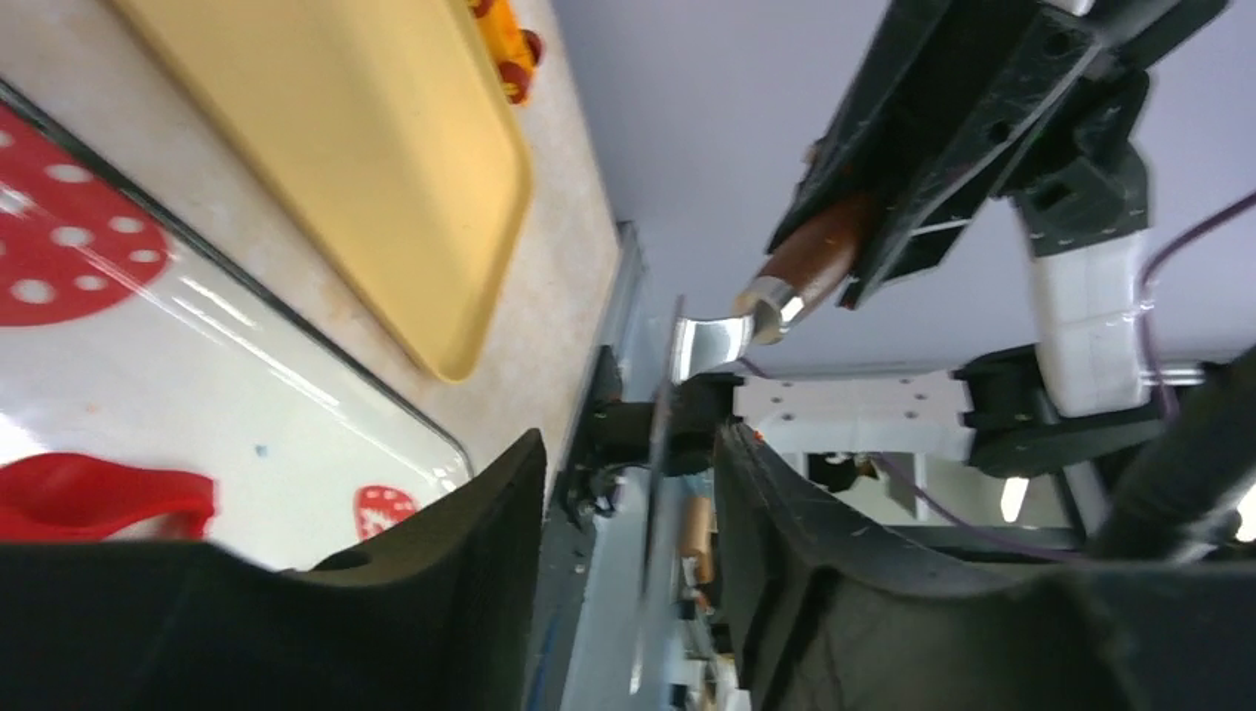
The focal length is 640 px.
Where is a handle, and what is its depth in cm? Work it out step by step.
Pixel: (809, 265)
Edge pixels: (785, 241), (834, 290)
Apparent size = sqrt((834 - 785)^2 + (290 - 241)^2) = 69 px
True size ≈ 2.4 cm
Depth = focal length * true size / apparent size = 640 * 2.4 / 69 = 22.3 cm
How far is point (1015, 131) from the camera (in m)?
0.231
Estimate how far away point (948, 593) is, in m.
0.057
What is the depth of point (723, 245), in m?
0.845
